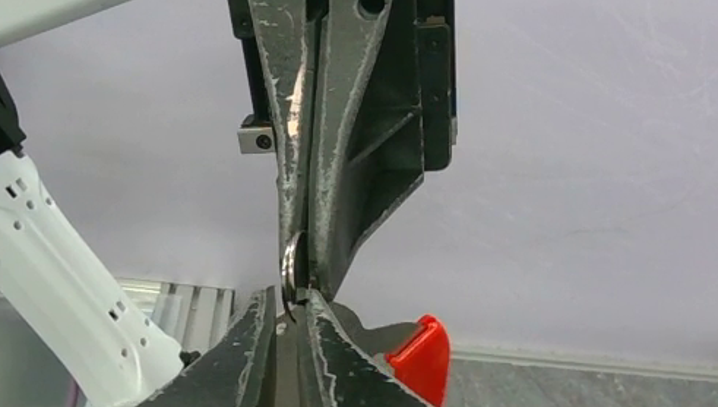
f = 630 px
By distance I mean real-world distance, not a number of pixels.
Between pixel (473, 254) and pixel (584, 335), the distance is 214 mm.
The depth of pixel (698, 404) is 770 mm.
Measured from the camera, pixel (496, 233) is 775 mm away.
